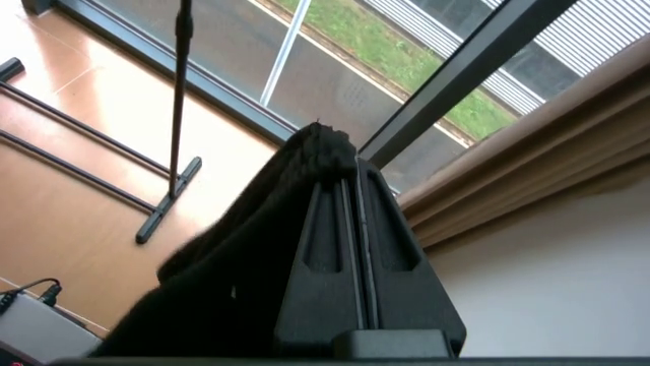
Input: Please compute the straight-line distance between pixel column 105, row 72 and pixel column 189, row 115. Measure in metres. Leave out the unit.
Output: 0.36
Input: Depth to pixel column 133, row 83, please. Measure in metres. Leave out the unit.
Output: 1.34
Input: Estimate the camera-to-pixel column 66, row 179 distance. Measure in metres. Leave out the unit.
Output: 1.10
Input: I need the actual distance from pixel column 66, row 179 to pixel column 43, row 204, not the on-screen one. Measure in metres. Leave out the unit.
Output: 0.10
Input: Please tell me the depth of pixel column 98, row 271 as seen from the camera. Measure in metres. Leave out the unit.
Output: 1.03
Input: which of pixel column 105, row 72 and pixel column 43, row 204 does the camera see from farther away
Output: pixel column 105, row 72
